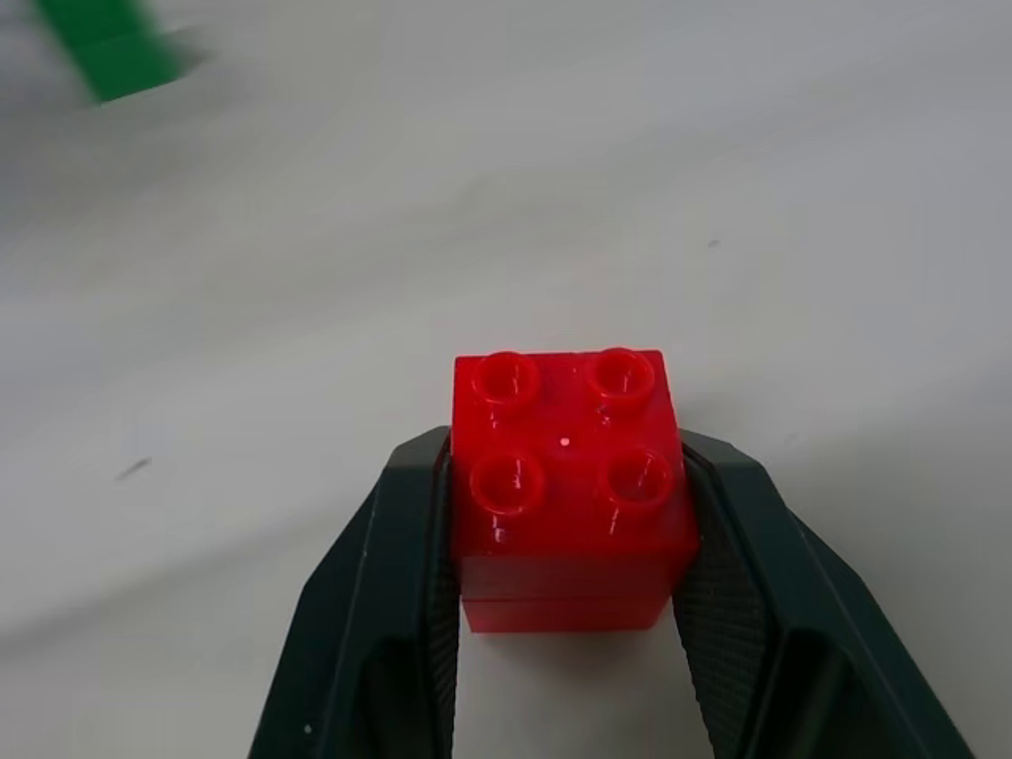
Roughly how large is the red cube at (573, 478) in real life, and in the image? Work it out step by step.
True size ~ 4.1 cm
Endpoints: (570, 352), (578, 631)
Size in the image = sqrt((578 - 570)**2 + (631 - 352)**2) = 279 px
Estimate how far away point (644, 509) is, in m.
0.07
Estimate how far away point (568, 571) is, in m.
0.08
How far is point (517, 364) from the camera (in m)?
0.08
